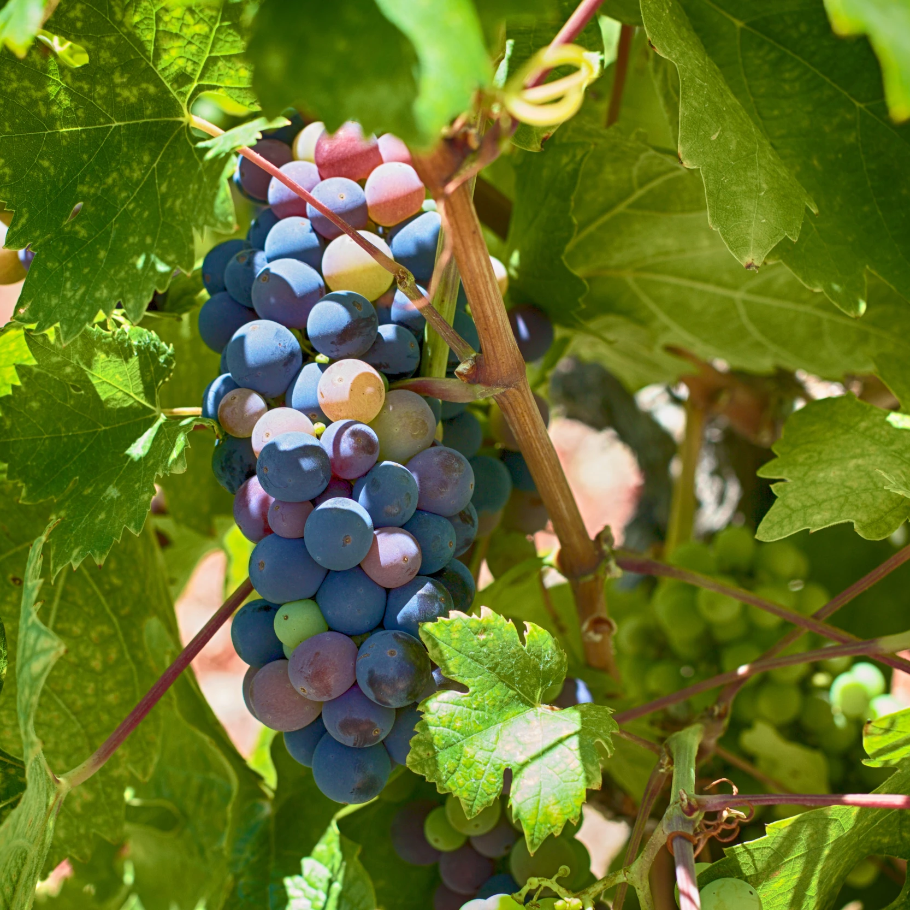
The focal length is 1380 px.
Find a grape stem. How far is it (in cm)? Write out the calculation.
Pixel: (360, 242)
Edge pixels: (193, 113), (476, 353)
Apparent size = √((476 - 193)² + (353 - 113)²) = 371 px
Physical size ≈ 7.0 cm
Distance from the camera = focal length × physical size / apparent size = 1380 × 7.0 / 371 = 26.0 cm
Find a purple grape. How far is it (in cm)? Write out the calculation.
Pixel: (357, 719)
Edge pixels: (322, 707), (392, 728)
Apparent size = √((392 - 322)² + (728 - 707)²) = 73 px
Physical size ≈ 1.4 cm
Distance from the camera = focal length × physical size / apparent size = 1380 × 1.4 / 73 = 26.5 cm
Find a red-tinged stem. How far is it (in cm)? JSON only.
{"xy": [766, 605], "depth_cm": 30.8}
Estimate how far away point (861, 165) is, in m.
0.31
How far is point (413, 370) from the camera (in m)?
0.29
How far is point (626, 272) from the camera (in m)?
0.39
